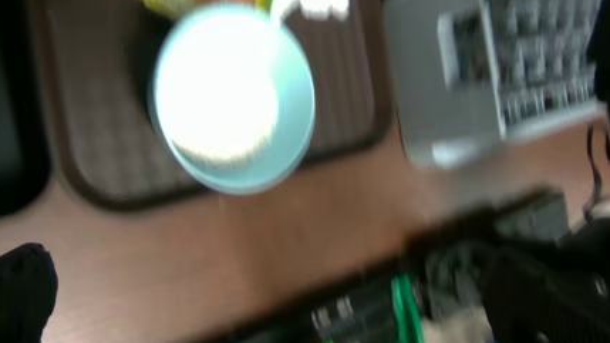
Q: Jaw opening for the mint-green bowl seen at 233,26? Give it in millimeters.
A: 119 mm.
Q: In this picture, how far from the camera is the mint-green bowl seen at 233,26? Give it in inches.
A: 12.9 in.
